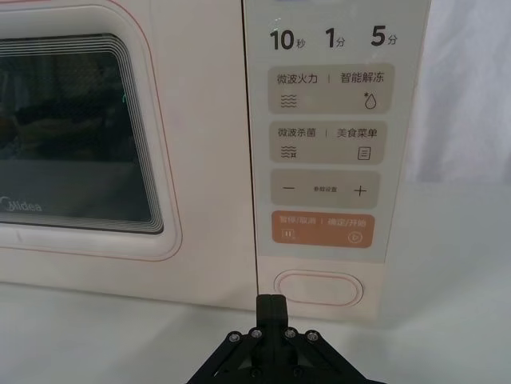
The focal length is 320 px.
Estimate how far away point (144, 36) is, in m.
0.155
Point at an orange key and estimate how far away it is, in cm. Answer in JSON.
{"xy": [322, 229], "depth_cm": 18.5}
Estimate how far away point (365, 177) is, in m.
0.166
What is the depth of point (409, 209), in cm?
37.1
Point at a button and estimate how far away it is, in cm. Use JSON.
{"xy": [318, 288], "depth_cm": 20.6}
